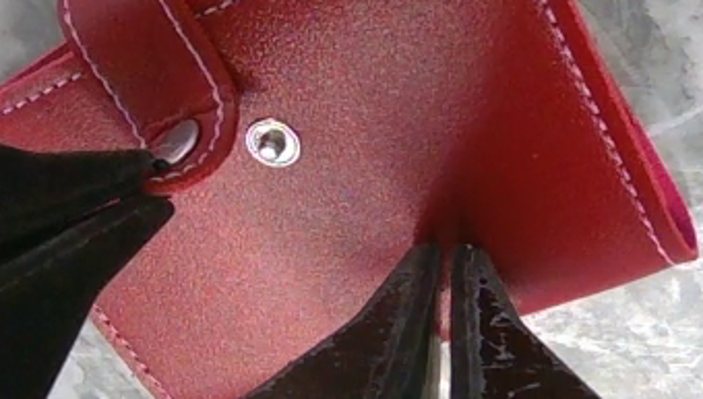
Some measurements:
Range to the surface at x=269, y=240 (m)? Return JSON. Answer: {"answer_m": 0.152}
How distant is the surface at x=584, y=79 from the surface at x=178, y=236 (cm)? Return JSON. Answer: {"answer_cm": 7.3}
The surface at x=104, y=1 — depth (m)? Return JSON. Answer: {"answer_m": 0.133}
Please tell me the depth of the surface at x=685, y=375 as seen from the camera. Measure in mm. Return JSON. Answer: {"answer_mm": 162}
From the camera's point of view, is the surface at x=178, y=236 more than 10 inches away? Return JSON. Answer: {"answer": false}
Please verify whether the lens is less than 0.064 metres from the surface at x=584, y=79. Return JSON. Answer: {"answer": false}
